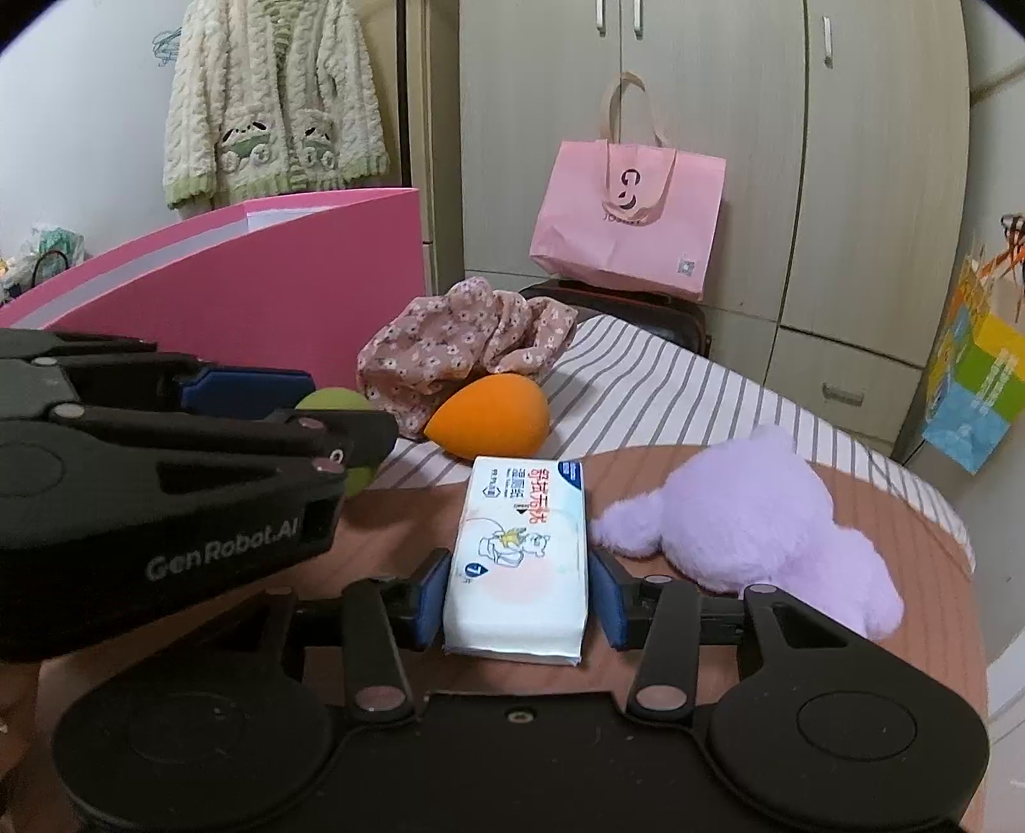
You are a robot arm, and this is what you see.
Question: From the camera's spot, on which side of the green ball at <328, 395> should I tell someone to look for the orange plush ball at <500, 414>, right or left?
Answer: Right

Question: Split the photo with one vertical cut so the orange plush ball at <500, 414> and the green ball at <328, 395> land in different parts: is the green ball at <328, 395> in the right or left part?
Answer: Left

